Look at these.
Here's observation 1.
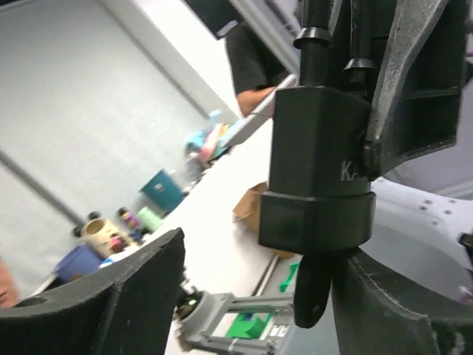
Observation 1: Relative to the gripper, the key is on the right.
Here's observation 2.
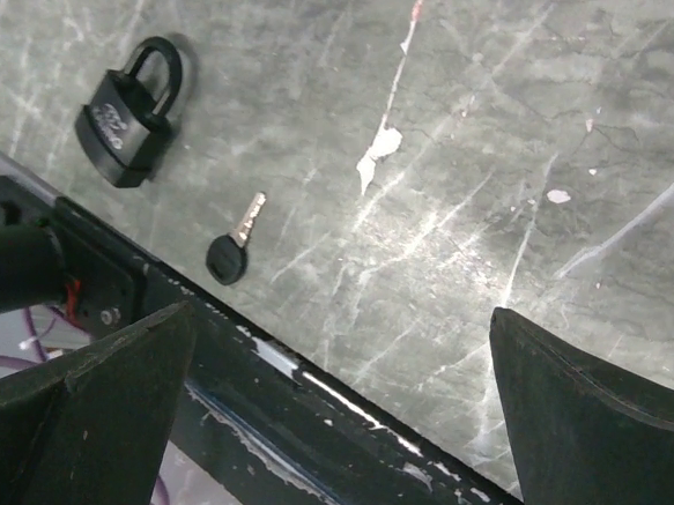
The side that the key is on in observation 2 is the left.
